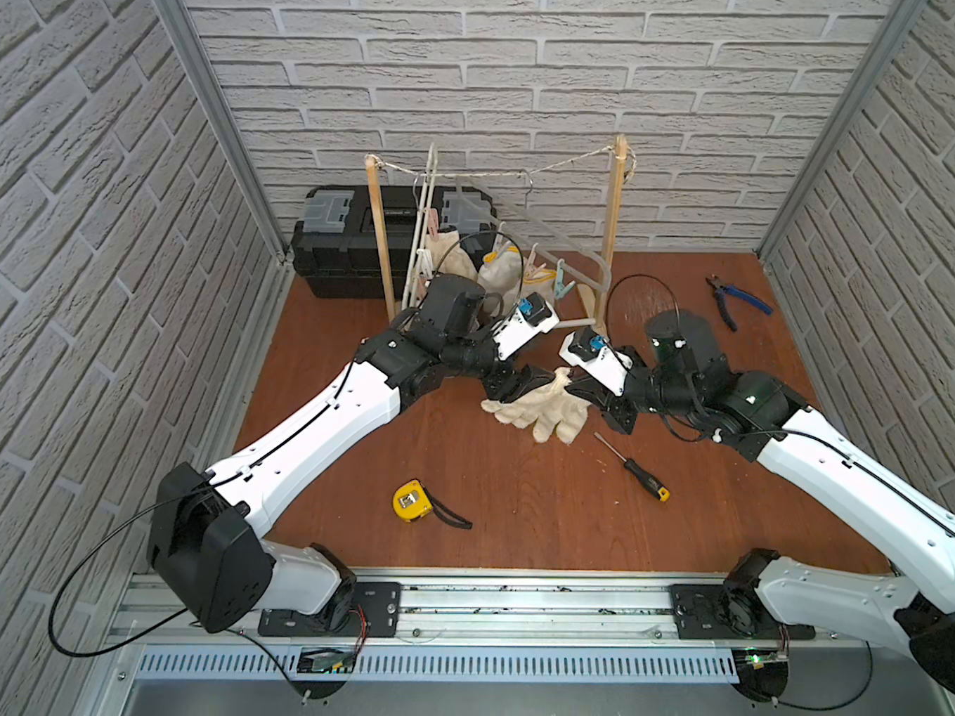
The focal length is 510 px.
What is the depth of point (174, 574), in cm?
43.4
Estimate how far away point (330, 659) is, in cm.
72.7
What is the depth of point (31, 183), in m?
0.593
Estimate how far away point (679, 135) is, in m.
1.040
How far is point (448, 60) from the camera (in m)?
0.918
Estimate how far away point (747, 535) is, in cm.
83.2
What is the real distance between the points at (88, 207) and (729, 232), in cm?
124.0
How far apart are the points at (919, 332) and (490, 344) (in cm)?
69.4
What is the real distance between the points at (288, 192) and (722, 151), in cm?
95.0
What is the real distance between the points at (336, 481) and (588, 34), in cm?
88.8
